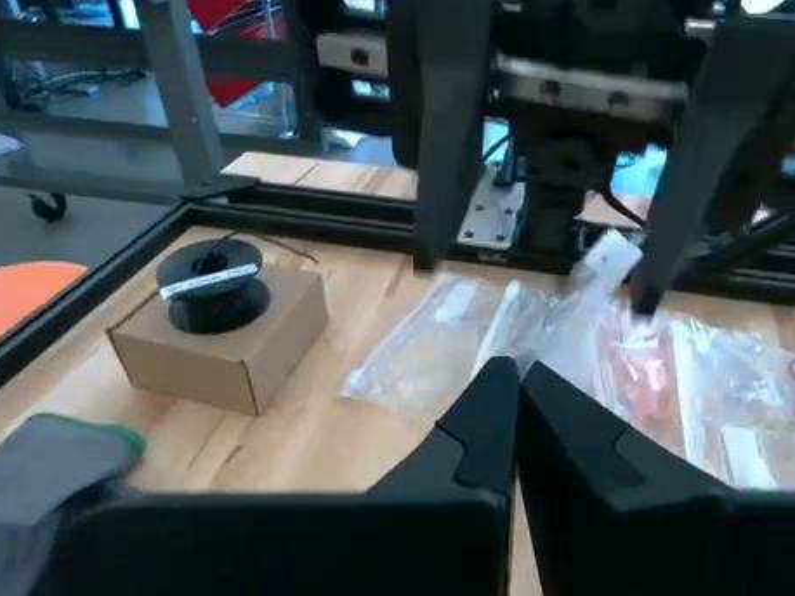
After going 300 mm forward, am I still short of the small cardboard box at (228,369)?
Answer:
No
How big is the sideways gap from the hand to the small cardboard box at (228,369), and which way in millimeters? A rough figure will do.
Answer:
163 mm left
